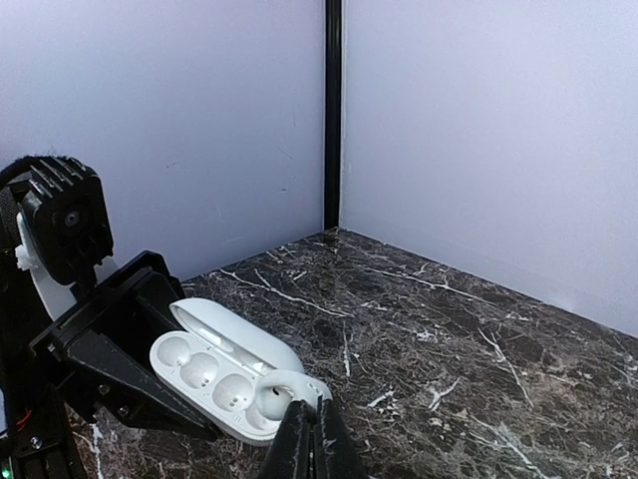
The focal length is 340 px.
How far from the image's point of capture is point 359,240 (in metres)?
0.799

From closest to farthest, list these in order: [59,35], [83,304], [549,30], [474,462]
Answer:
[83,304]
[474,462]
[59,35]
[549,30]

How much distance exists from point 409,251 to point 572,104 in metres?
0.463

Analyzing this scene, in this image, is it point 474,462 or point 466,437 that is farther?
point 466,437

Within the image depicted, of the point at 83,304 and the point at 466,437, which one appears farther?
the point at 466,437

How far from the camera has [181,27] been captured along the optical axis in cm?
51.3

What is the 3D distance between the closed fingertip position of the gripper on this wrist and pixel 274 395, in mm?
22

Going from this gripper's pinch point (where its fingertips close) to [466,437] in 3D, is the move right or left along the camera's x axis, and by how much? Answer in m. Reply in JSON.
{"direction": "right", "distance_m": 0.168}

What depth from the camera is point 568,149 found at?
46.5 cm

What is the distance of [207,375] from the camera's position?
0.128m

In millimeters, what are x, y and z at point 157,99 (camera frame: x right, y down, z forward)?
(-271, -251, 532)

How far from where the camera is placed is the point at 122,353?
5.27 inches

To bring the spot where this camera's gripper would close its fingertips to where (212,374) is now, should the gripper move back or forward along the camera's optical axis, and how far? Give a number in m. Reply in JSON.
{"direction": "forward", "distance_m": 0.034}

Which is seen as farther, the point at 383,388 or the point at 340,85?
the point at 340,85

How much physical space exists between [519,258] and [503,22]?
1.501ft

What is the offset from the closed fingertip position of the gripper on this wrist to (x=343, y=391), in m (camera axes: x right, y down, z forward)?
(0.040, 0.126, 0.282)

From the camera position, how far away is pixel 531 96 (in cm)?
48.8

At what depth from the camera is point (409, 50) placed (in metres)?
0.639

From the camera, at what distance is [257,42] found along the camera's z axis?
2.081ft

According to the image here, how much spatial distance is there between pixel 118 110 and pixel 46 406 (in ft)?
1.519

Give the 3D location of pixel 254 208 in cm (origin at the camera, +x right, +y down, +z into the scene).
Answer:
(-12.3, -7.3, 75.8)

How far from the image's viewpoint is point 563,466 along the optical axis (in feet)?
0.774

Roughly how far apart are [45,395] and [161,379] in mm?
347

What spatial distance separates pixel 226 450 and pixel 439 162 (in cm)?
63.9

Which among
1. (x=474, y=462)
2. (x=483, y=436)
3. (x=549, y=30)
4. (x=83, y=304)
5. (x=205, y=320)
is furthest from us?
(x=549, y=30)

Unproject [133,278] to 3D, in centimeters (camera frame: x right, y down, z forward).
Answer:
(-9.8, 2.1, 17.2)

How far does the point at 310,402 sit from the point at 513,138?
0.632 m
